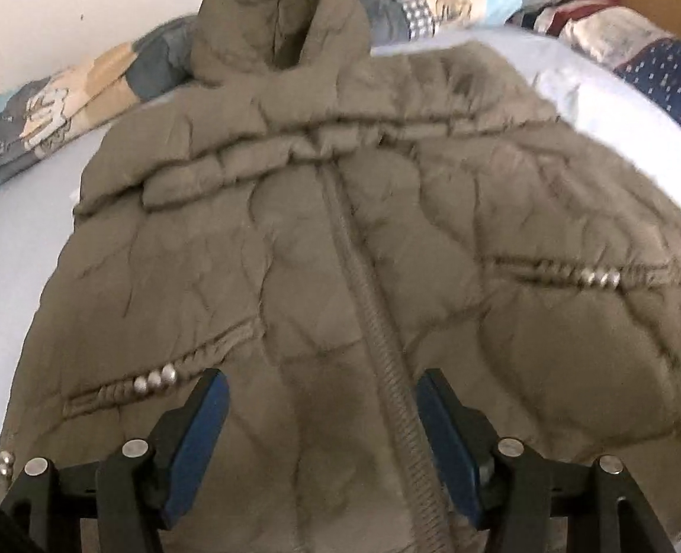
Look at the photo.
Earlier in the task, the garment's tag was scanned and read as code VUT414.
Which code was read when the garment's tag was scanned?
The code read from the tag was VUT414.

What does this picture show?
A brownish padded garment with a front zip lies spread on a pale surface, with patterned fabrics behind it and a dark two-fingered gripper in the foreground.

Checking: how far is the olive-brown padded jacket at (x=327, y=264) from my camera right now, in centimetres? Tell me briefly.
It's about 21 centimeters away.

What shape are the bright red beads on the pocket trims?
The beads on the pocket trims are not red; they are silvery or pearly and round.

Could you check if the spot at (x=421, y=264) is closer to the camera than 9 centimeters?
No

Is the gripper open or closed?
The gripper is open, with a wide gap between its two fingers.

